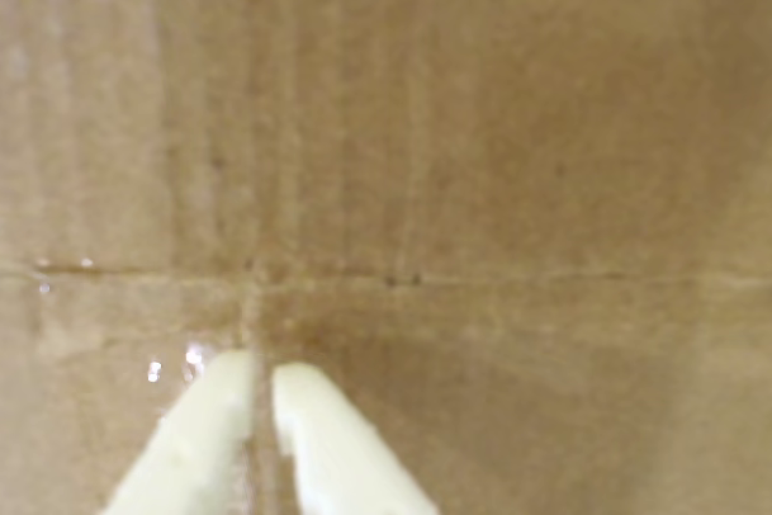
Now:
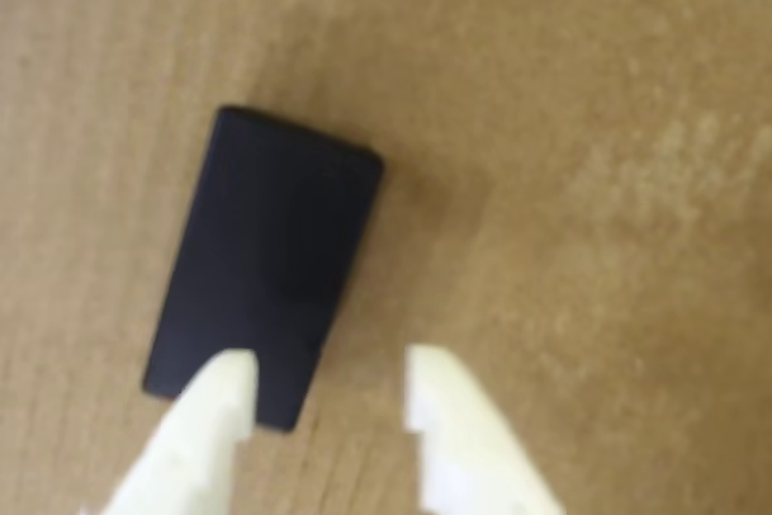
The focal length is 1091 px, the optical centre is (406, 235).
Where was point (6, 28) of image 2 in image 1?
out of view
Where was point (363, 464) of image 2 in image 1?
out of view
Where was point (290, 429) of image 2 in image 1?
out of view
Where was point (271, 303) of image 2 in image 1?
out of view
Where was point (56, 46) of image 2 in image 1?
out of view
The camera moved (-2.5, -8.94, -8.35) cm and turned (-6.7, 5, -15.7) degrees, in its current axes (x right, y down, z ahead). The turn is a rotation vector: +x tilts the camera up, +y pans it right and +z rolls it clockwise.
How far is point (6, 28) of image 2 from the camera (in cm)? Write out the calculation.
Same point in image 1: out of view, so can't triangulate
Depth by eye ≈ 11.8 cm
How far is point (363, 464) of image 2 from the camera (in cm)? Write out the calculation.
Same point in image 1: out of view, so can't triangulate
Depth by eye ≈ 13.8 cm
